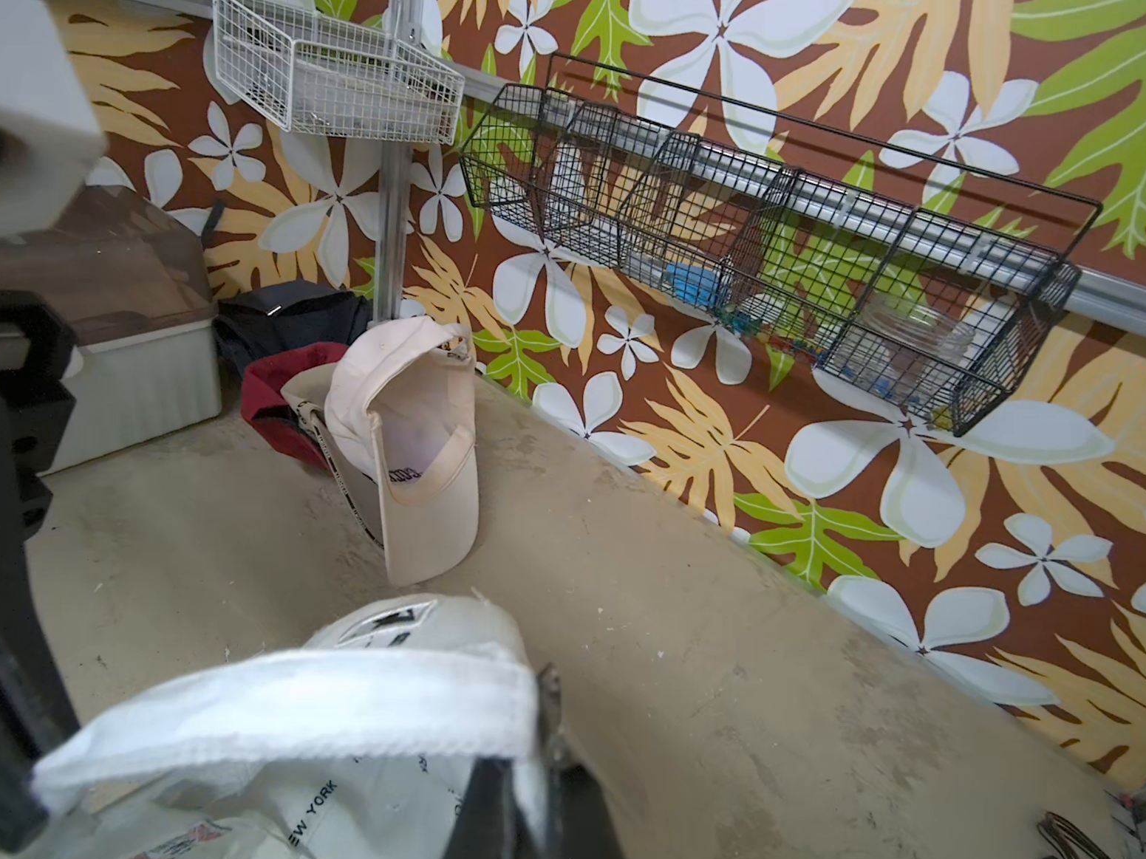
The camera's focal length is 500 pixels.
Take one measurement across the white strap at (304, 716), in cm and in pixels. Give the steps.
Physical size ~ 8.3 cm
Edge pixels: (63, 744), (537, 690)
Size in the image = sqrt((537 - 63)**2 + (744 - 690)**2) = 477 px
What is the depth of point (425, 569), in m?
0.52
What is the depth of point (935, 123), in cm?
45.1
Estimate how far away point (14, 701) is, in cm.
9.0
